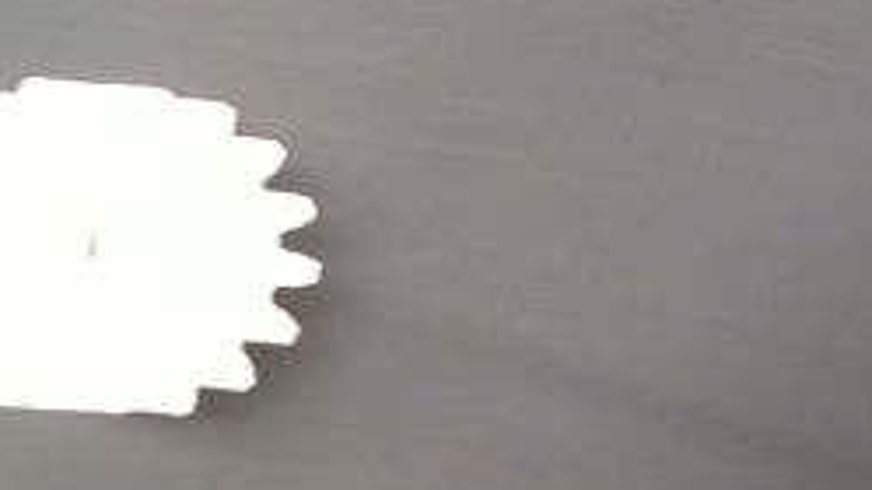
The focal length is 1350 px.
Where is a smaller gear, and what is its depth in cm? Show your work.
Location: (92, 260)
Edge pixels: (79, 412), (104, 84)
Apparent size = √((104 − 79)² + (412 − 84)²) = 329 px
Physical size ≈ 4.7 cm
Depth = focal length × physical size / apparent size = 1350 × 4.7 / 329 = 19.3 cm
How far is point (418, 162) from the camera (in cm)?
19.8
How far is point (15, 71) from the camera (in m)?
0.19
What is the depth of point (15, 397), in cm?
19.0
